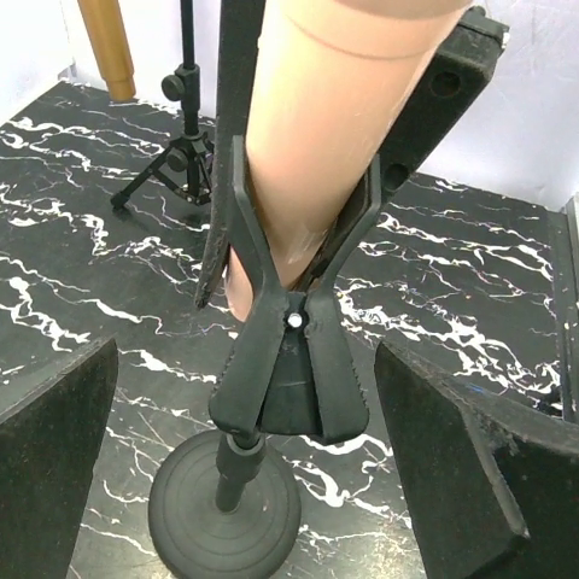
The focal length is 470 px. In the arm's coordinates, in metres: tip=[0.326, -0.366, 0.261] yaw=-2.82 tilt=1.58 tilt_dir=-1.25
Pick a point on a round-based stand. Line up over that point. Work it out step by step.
Round-based stand: at (203, 542)
Spot straight below the gripper: (245, 351)
Error right in the picture: about -0.015 m
Error up in the picture: about -0.002 m
Picture right, in the arm's axes = (cos(yaw), sin(yaw)) = (cos(-2.82), sin(-2.82)) = (-0.949, -0.316)
Picture up, in the arm's axes = (-sin(yaw), cos(yaw)) = (0.316, -0.949)
Move = error right * picture right + error up * picture up = -0.015 * (-0.949, -0.316) + (-0.002) * (0.316, -0.949) = (0.014, 0.007) m
Goal = tip + move = (0.326, -0.366) + (0.014, 0.007) = (0.340, -0.359) m
Length of the move = sqrt(0.014^2 + 0.007^2) = 0.016 m
Already lined up (within 0.02 m)? 0.016 < 0.02, so yes
